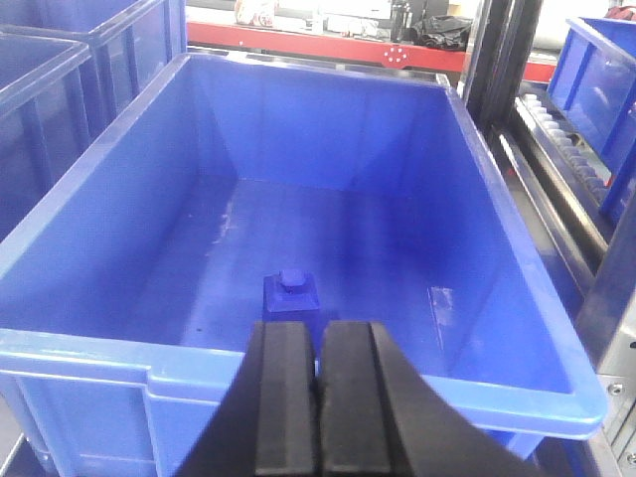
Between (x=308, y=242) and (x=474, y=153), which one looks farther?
(x=308, y=242)

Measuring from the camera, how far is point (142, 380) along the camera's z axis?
24.9 cm

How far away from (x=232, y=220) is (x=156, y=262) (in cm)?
11.7

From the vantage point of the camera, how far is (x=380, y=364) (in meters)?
0.093

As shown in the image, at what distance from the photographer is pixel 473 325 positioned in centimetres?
41.3

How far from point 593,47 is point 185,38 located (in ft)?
2.612

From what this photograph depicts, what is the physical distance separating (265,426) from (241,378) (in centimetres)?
1.5

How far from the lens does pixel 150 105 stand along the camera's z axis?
1.614 ft

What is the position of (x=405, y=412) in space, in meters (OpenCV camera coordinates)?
(0.014, 0.030, 0.077)

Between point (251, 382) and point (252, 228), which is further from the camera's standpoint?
point (252, 228)

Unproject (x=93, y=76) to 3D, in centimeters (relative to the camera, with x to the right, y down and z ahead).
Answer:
(-29.1, -19.0, 64.3)

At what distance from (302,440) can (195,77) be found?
24.06 inches

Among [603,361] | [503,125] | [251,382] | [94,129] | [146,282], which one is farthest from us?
[503,125]

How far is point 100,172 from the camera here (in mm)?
393

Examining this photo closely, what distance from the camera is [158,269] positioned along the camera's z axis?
533 millimetres

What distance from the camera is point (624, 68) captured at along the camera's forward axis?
0.830m

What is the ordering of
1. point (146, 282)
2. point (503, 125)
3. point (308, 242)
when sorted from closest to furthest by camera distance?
1. point (146, 282)
2. point (308, 242)
3. point (503, 125)

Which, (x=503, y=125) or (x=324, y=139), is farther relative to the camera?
(x=503, y=125)

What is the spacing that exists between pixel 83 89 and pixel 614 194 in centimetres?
73.3

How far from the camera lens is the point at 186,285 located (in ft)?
1.700

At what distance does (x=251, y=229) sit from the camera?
0.611 metres

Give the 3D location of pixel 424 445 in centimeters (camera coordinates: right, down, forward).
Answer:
(1.5, 3.1, 6.9)

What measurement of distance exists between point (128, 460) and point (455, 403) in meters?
0.211
